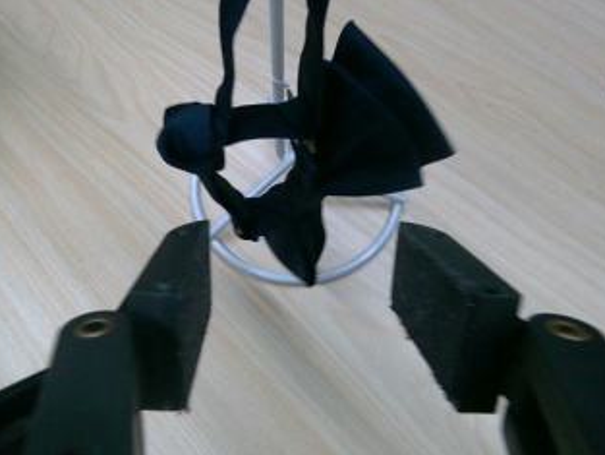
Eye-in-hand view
pixel (x=163, y=264) distance from pixel (x=58, y=198) (cm): 24
pixel (x=165, y=225) → pixel (x=265, y=151) length (cm): 8
which nearer pixel (x=265, y=151) vs pixel (x=304, y=204): pixel (x=304, y=204)
line length pixel (x=401, y=167) to pixel (x=540, y=351) (cm): 9
depth to pixel (x=58, y=198) (cm): 27
depth gap pixel (x=165, y=225) vs pixel (x=540, y=351) (cm): 20
